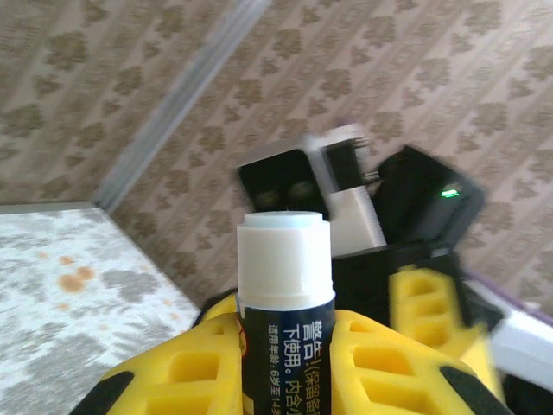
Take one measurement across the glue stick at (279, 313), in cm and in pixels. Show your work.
Physical size ≈ 2.2 cm
Opposite edges: (238, 313), (333, 313)
Apparent size = 333 - 238 = 95 px
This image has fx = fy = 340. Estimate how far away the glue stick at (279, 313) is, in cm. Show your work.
Depth = focal length · physical size / apparent size = 340 · 2.2 / 95 = 7.9 cm
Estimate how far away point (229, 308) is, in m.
0.150
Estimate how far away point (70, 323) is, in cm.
49.4
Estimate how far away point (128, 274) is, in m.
0.671
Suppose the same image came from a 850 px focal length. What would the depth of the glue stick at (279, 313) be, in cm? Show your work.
Depth = focal length · physical size / apparent size = 850 · 2.2 / 95 = 19.7 cm
